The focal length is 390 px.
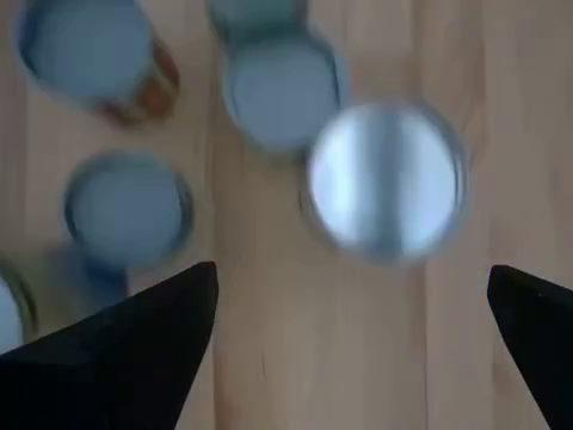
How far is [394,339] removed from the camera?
0.832ft

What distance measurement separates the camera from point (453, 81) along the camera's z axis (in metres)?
0.260

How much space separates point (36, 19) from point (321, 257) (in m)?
0.200

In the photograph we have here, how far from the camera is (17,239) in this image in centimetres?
25.6

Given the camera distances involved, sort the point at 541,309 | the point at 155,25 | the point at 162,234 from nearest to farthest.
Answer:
the point at 541,309 → the point at 162,234 → the point at 155,25

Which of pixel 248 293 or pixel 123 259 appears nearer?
pixel 123 259

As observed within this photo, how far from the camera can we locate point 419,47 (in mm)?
261

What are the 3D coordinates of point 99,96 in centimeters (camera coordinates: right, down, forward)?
(-9.2, -5.9, 20.3)

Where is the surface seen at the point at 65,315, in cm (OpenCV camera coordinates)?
(-13.7, 6.3, 25.4)

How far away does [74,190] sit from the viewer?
227mm

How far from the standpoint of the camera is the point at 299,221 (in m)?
0.257

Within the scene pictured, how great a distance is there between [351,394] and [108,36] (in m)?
0.253

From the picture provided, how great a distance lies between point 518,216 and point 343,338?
15.1 centimetres

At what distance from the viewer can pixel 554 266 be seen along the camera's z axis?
10.08 inches

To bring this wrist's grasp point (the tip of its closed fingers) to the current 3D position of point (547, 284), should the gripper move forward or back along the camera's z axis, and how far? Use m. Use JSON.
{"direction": "back", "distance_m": 0.022}

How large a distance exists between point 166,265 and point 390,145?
0.543 ft

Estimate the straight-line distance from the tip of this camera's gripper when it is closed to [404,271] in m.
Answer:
0.160

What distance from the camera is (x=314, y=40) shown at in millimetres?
205

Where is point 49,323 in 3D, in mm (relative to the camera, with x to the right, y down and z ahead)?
(-146, 67, 254)

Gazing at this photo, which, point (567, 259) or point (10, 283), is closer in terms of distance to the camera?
point (10, 283)

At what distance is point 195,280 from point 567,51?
31.8 centimetres

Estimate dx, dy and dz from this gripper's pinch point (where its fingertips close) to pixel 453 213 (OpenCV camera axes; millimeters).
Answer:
(49, -21, 51)

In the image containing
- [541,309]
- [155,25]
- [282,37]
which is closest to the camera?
[541,309]

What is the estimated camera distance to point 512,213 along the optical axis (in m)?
0.258

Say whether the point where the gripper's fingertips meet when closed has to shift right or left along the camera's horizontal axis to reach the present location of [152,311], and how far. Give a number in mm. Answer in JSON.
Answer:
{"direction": "left", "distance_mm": 47}

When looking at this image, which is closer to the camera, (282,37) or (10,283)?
(10,283)

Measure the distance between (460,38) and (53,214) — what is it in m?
0.295
